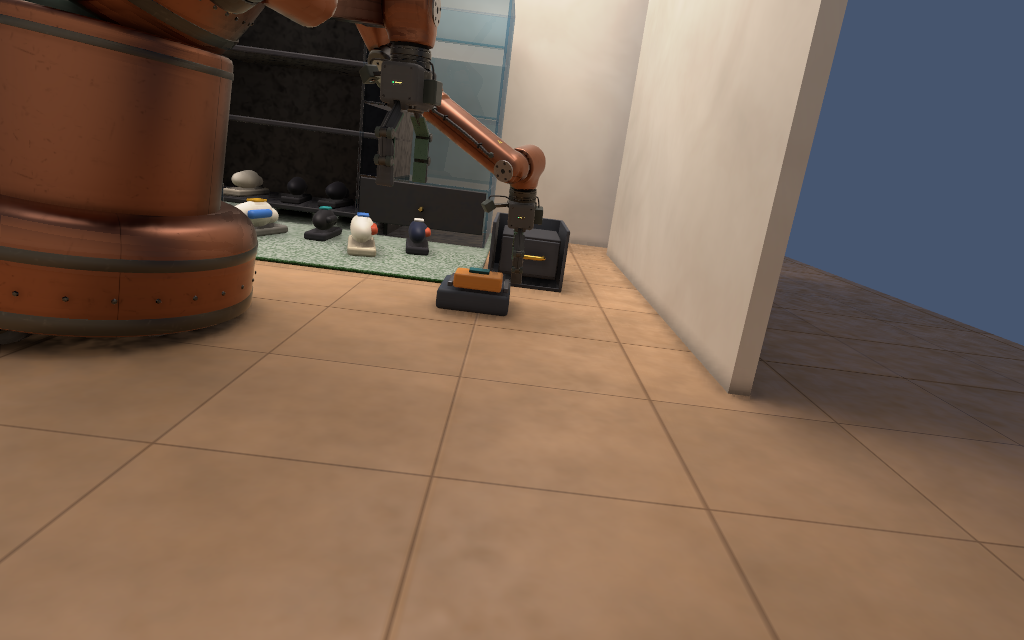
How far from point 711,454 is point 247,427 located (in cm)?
61.5

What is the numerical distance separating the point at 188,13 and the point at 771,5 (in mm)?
993

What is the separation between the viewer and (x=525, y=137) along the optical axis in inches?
106.62

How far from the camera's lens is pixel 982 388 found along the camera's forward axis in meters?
1.319

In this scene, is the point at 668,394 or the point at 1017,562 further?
the point at 668,394

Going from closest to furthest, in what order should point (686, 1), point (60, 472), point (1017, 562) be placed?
point (60, 472)
point (1017, 562)
point (686, 1)

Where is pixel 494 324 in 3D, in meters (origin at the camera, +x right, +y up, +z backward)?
(-0.039, -0.010, -1.324)

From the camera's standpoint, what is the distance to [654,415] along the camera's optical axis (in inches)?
36.94

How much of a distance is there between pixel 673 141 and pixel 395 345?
3.459ft

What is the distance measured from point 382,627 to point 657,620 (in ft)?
0.753

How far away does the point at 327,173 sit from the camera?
2.615m

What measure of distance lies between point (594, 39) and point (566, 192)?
66.1 cm

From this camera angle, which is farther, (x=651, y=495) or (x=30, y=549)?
(x=651, y=495)

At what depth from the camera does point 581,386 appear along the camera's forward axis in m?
1.021

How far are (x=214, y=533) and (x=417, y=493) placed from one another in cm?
19.8

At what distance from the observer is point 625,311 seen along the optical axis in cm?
160.6

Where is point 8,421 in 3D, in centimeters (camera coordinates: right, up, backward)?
(-57.7, -11.6, -68.3)

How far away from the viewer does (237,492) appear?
60.8cm

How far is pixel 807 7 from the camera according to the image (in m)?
0.952

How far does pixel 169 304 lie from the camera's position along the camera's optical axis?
0.949 metres

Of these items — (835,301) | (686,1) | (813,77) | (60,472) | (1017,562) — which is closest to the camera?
(60,472)

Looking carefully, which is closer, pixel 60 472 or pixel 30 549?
pixel 30 549

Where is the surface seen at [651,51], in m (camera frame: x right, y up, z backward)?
(0.509, 0.980, -2.177)
